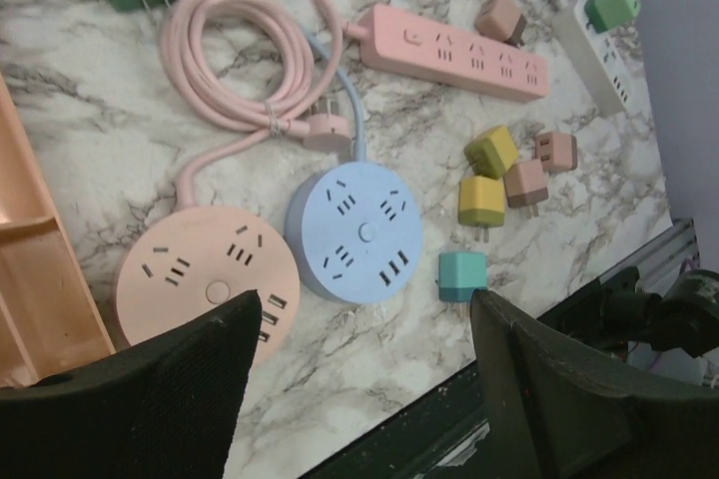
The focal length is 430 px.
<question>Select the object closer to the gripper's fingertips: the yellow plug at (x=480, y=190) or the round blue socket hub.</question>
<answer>round blue socket hub</answer>
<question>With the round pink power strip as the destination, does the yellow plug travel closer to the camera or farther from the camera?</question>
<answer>closer</answer>
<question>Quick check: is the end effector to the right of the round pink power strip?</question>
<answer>yes</answer>
